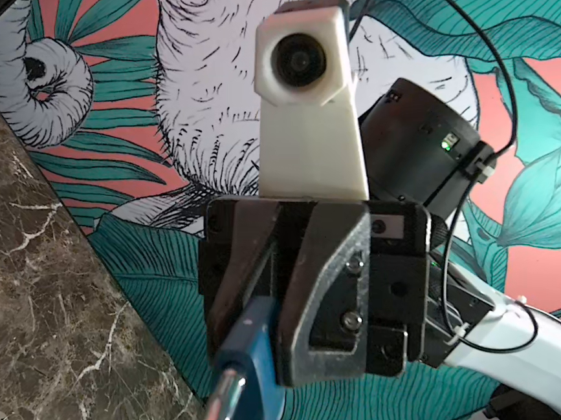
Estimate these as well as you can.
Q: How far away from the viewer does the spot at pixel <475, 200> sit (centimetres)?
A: 73 cm
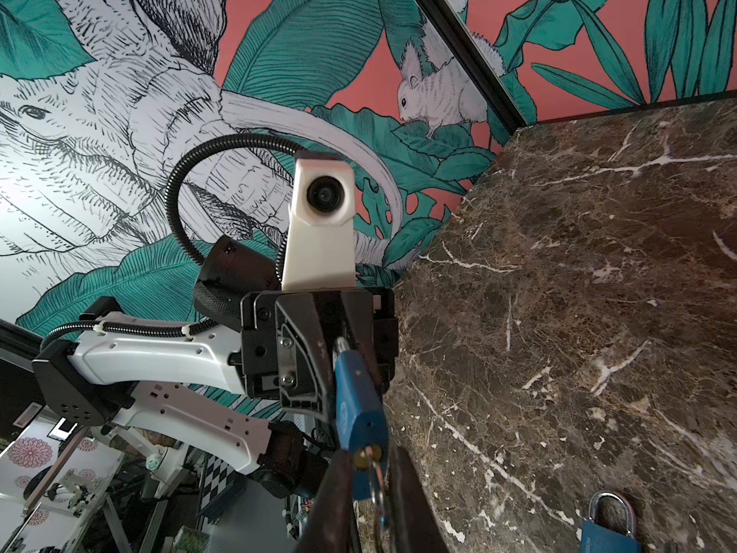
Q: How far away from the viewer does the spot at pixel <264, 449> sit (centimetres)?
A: 45 cm
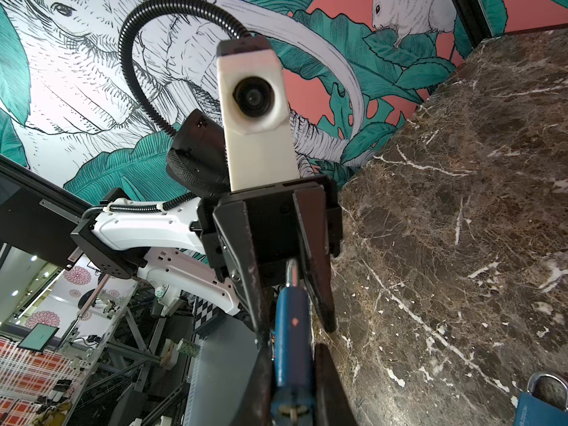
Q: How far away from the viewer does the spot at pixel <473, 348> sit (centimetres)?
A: 28 cm
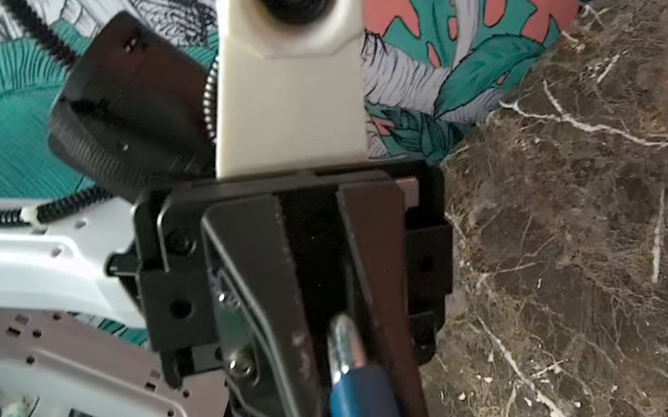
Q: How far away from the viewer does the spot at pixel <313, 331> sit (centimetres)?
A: 13 cm
